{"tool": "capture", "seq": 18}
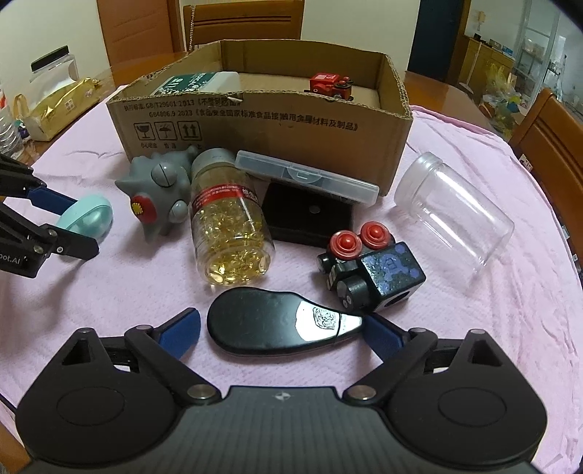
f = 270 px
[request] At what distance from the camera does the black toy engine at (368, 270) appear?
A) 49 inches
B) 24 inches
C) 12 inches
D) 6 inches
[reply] D
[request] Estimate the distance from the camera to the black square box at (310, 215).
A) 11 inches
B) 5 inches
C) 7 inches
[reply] C
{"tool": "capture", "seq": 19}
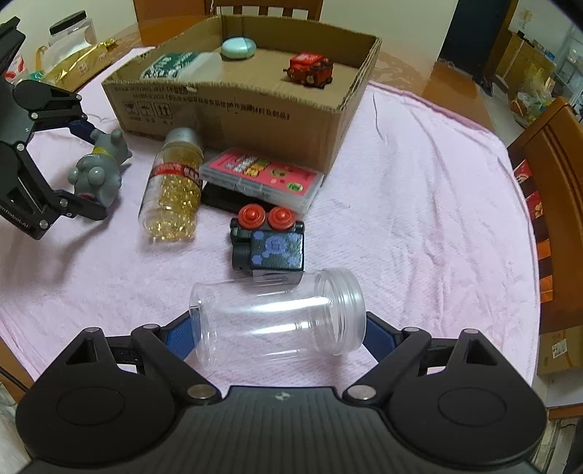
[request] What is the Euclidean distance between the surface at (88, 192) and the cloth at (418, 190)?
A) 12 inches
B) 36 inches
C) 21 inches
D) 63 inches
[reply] A
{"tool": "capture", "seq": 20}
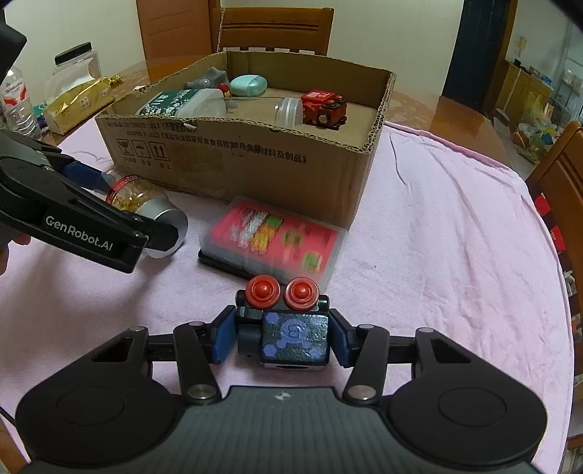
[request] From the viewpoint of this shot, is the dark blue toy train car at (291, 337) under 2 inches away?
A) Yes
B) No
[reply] B
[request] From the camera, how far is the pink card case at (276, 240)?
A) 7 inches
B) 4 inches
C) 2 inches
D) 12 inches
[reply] A
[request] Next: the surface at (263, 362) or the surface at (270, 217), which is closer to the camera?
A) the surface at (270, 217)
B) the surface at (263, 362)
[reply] B
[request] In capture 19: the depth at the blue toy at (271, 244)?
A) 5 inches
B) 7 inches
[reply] B
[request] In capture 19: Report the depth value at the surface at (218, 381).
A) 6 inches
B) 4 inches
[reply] A
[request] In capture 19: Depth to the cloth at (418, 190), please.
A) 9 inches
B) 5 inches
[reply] A
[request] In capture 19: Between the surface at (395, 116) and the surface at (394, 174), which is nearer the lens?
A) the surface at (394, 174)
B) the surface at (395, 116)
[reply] A
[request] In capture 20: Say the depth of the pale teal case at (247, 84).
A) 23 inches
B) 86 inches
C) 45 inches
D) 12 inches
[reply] D
